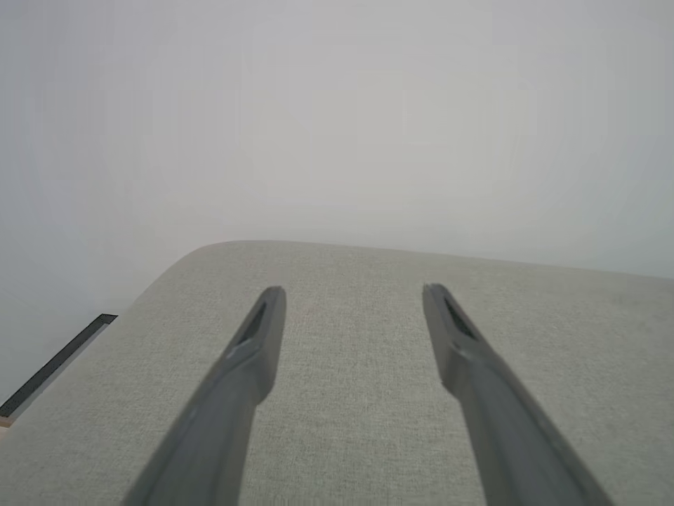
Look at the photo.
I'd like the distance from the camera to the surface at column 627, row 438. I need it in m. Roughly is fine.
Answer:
0.24
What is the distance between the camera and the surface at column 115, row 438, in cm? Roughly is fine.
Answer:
25
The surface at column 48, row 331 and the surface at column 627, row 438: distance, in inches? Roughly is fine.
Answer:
44
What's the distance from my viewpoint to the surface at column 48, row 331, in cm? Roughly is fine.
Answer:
85
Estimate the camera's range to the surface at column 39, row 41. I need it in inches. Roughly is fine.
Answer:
22
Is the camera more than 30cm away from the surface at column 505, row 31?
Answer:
Yep
